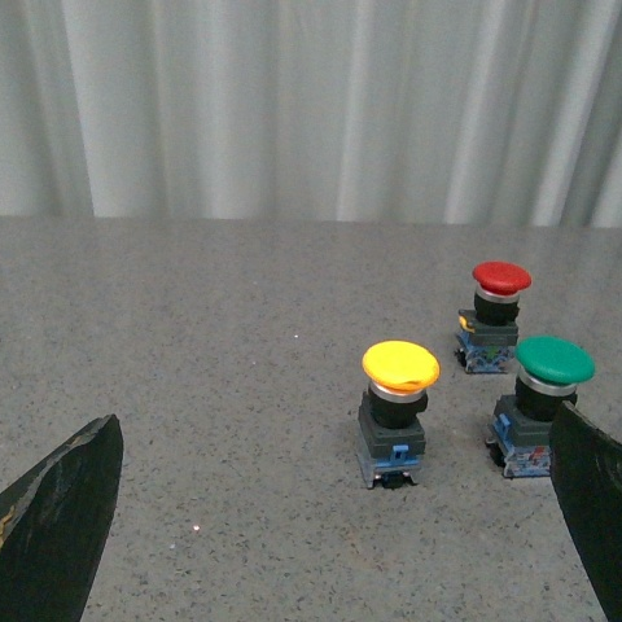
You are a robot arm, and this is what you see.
If I wanted my jaws lined up with the yellow cap at x=399, y=366, how far would I slide sideways? 5.2 centimetres right
If I wanted my jaws lined up with the green button at x=557, y=362, how far would I slide sideways? 13.2 centimetres right
